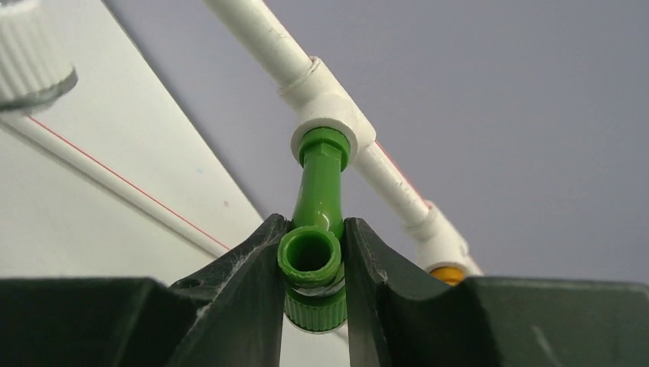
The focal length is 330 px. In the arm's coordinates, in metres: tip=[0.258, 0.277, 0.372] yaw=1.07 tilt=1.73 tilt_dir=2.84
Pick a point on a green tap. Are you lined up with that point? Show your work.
Green tap: pixel (315, 222)
Spot straight below the gripper: below the image
Error right in the image: about -0.012 m
Error up in the image: about -0.017 m (measured parallel to the ground, though from here the point appears above the landing spot)
Image right, in the arm's axes = (cos(yaw), sin(yaw)) = (cos(1.07), sin(1.07)) = (0.480, 0.877)
Image up, in the arm's axes = (-sin(yaw), cos(yaw)) = (-0.877, 0.480)
Move = error right * image right + error up * image up = -0.012 * (0.480, 0.877) + (-0.017) * (-0.877, 0.480) = (0.009, -0.019) m
Goal = tip + move = (0.258, 0.277) + (0.009, -0.019) = (0.267, 0.258) m
Distance to move = sqrt(0.009^2 + (-0.019)^2) = 0.021 m
Lined up (within 0.02 m)? 0.021 >= 0.02, so no
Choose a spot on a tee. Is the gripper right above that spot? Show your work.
Tee: pixel (325, 115)
Spot straight below the gripper: below the image
Error right in the image: about -0.020 m
Error up in the image: about 0.052 m
Image right, in the arm's axes = (cos(yaw), sin(yaw)) = (cos(1.07), sin(1.07)) = (0.480, 0.877)
Image up, in the arm's axes = (-sin(yaw), cos(yaw)) = (-0.877, 0.480)
Move = error right * image right + error up * image up = -0.020 * (0.480, 0.877) + 0.052 * (-0.877, 0.480) = (-0.055, 0.007) m
Goal = tip + move = (0.258, 0.277) + (-0.055, 0.007) = (0.203, 0.284) m
Distance to move = sqrt((-0.055)^2 + 0.007^2) = 0.055 m
Lined up (within 0.02 m)? 0.055 >= 0.02, so no
